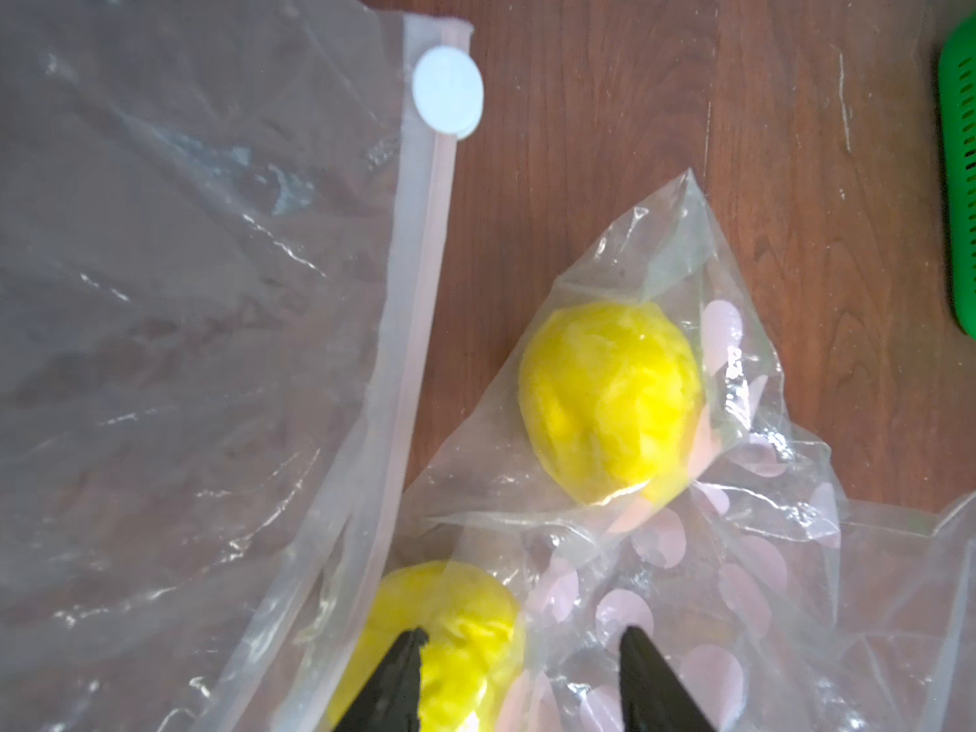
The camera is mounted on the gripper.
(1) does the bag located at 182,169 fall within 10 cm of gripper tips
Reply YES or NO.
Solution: NO
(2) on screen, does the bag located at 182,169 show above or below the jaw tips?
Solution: above
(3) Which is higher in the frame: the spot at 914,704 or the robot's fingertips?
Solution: the robot's fingertips
